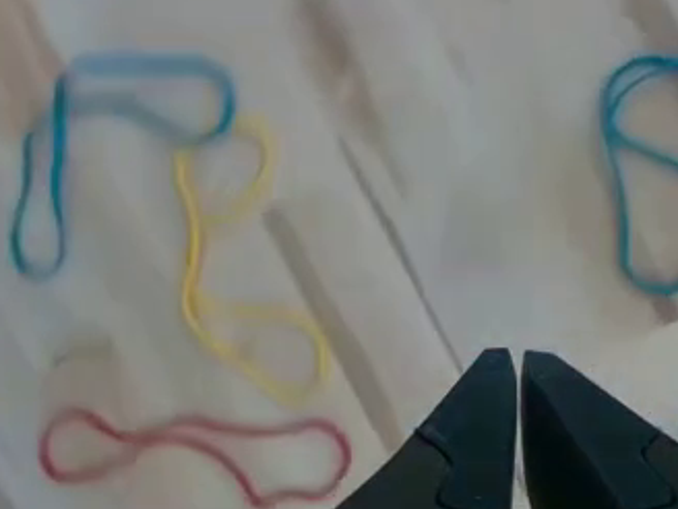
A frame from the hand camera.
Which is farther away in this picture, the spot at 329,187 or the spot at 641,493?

spot at 329,187

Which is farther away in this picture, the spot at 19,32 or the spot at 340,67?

spot at 19,32

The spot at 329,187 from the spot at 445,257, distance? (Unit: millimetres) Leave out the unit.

54

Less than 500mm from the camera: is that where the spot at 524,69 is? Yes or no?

yes

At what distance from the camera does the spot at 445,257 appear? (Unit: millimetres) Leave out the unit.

262

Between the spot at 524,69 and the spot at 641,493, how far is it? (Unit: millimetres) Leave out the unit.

211

